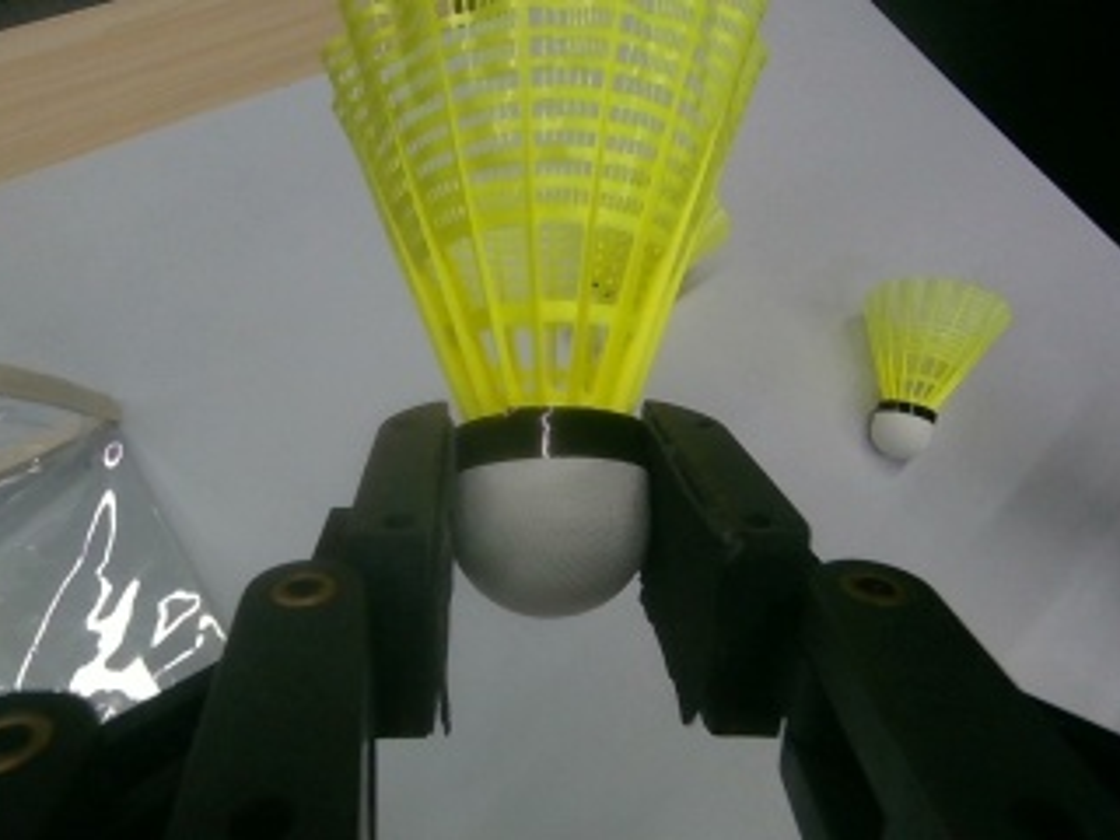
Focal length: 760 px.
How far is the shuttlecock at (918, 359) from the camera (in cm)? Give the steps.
Actual size ≈ 4.9 cm
Opposite edges: (867, 324), (957, 385)
Size in the image = √((957 − 867)² + (385 − 324)²) = 109 px
Distance from the camera = focal length × actual size ÷ size in the image = 760 × 4.9 ÷ 109 = 34.2 cm
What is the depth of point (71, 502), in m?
0.278
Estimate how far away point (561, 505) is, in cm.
8.2
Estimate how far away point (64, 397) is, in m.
0.261
